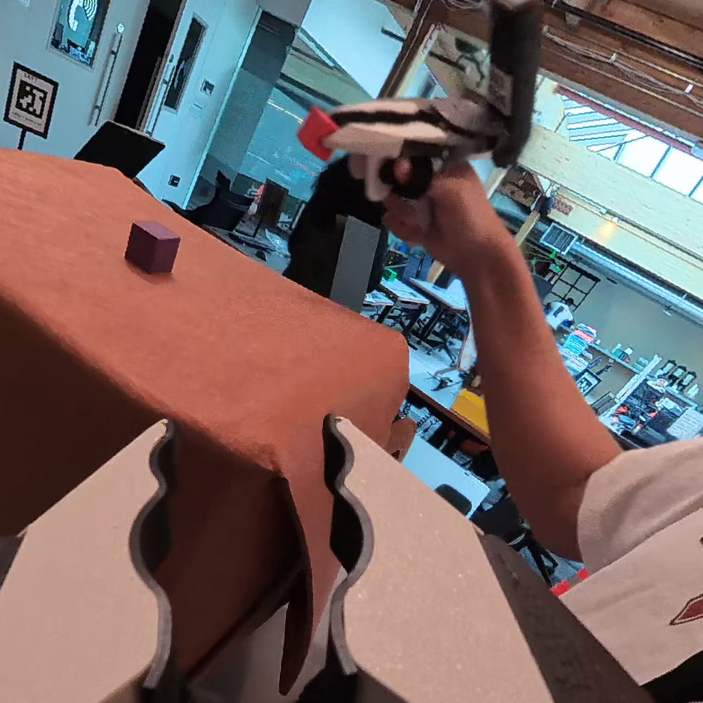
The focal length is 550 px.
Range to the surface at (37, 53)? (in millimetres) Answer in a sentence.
Measured from the camera, the surface at (37, 53) is 4870 mm away.
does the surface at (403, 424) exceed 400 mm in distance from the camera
yes
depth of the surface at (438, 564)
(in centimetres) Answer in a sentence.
The range from the camera to the surface at (438, 564) is 8.6 cm.
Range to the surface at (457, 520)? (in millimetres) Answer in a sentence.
Measured from the camera, the surface at (457, 520) is 97 mm away.
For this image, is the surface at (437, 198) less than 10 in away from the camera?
no
